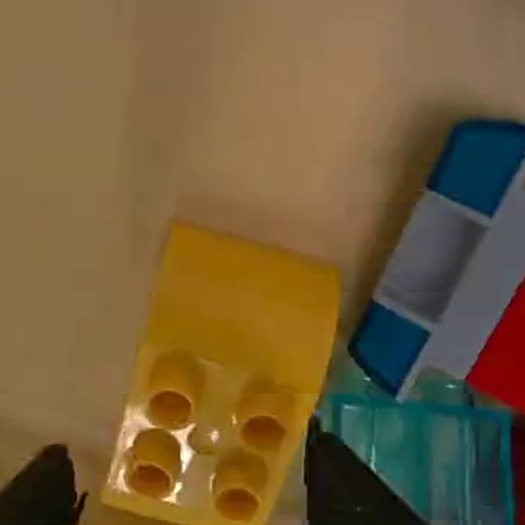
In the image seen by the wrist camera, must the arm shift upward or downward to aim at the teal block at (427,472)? down
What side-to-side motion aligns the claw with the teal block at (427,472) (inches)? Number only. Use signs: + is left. -1.7
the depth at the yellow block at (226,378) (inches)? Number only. 4.2
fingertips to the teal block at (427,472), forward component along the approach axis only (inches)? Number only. 0.6
